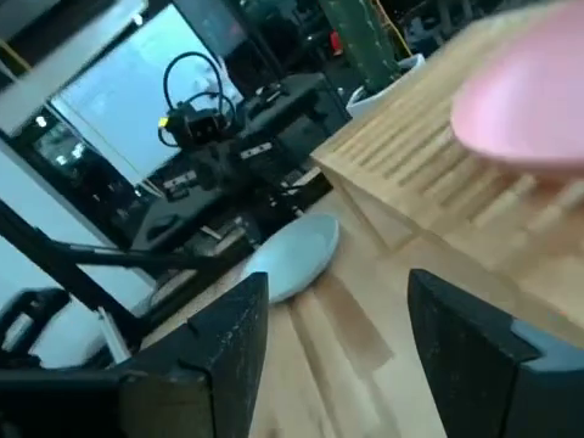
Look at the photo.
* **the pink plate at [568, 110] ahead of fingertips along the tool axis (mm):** 110
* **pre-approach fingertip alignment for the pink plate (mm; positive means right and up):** 124, 39
